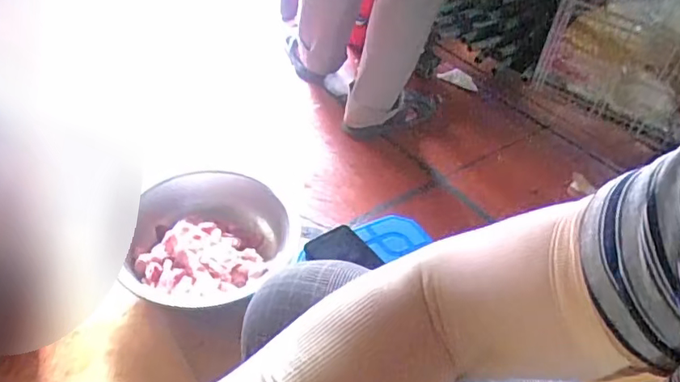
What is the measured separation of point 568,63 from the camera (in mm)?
1271

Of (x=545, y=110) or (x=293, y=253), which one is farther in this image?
(x=545, y=110)

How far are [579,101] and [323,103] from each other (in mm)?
710

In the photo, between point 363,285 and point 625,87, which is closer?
point 363,285

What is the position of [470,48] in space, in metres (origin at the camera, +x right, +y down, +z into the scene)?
(0.356, -0.386, 1.502)

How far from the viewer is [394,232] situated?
79.3 centimetres

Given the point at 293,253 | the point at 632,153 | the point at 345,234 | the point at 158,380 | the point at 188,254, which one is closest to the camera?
the point at 345,234

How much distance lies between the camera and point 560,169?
4.514 feet

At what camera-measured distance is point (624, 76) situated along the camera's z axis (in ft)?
4.002

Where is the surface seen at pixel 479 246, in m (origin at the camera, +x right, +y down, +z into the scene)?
(0.086, 0.034, 0.340)

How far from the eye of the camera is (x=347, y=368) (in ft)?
1.062

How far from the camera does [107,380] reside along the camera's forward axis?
0.870 m

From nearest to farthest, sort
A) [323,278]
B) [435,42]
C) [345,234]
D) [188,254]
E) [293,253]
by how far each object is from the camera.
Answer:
[323,278]
[345,234]
[188,254]
[293,253]
[435,42]

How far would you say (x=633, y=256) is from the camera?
9.20 inches

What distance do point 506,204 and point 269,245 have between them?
672mm

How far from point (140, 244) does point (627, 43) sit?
3.649 ft

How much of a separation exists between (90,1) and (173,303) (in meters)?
0.999

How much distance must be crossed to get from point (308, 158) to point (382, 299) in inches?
39.11

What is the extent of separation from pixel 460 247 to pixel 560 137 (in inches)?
43.30

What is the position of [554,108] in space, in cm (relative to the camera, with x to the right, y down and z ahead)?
(50.7, -19.6, 131.1)

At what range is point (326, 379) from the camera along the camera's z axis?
0.319 m

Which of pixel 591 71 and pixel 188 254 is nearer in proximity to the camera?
pixel 188 254

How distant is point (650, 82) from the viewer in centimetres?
119.4
